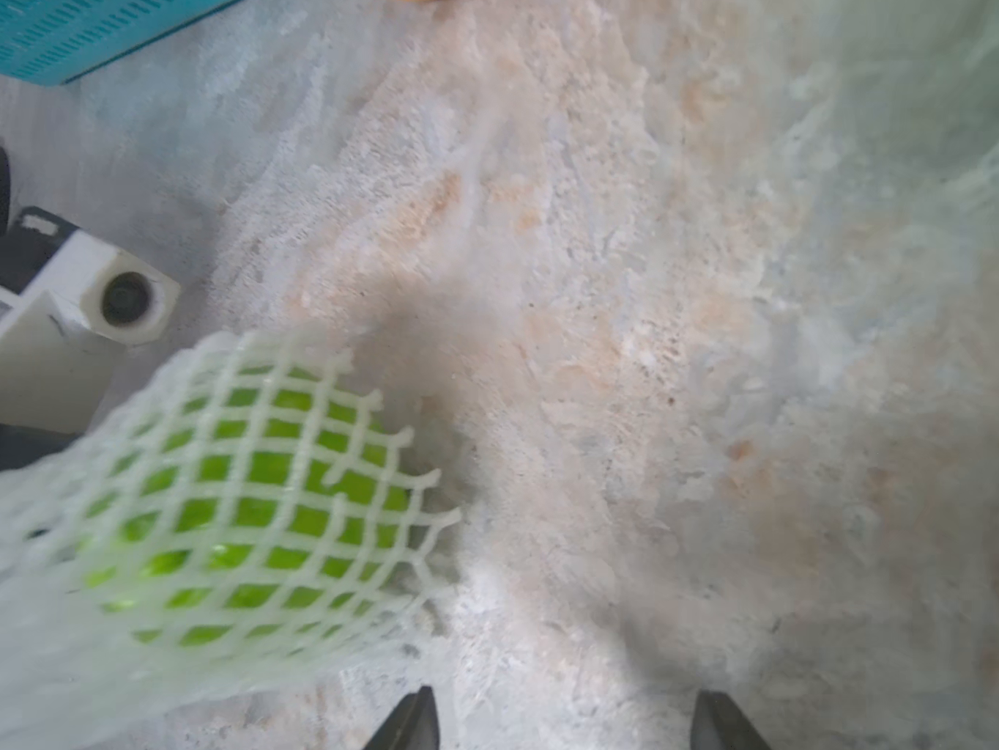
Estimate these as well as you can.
How far left/right, up/down and in/out from the fingertips is the blue basket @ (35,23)?
Options: right 0.265 m, down 0.149 m, forward 0.240 m | left 0.265 m, down 0.149 m, forward 0.240 m | left 0.265 m, up 0.149 m, forward 0.240 m | right 0.265 m, up 0.149 m, forward 0.240 m
Answer: left 0.265 m, up 0.149 m, forward 0.240 m
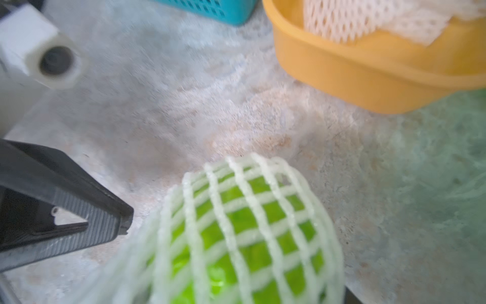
How far left/right, up/down and in/out from the fingertips is the blue basket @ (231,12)?
Options: left 0.005 m, down 0.137 m, forward 0.153 m | left 0.005 m, up 0.137 m, forward 0.153 m
Answer: left 0.005 m, up 0.137 m, forward 0.153 m
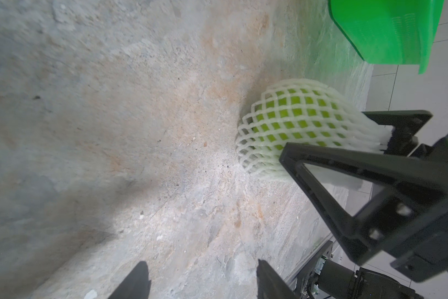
How far left/right, up/down and in/out from the fingertips is the green basket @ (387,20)?
Options: left 0.220 m, down 0.129 m, forward 0.207 m | left 0.220 m, up 0.129 m, forward 0.207 m | right 0.220 m, down 0.129 m, forward 0.207 m | right 0.220 m, up 0.129 m, forward 0.207 m
Answer: right 0.220 m, up 0.129 m, forward 0.207 m
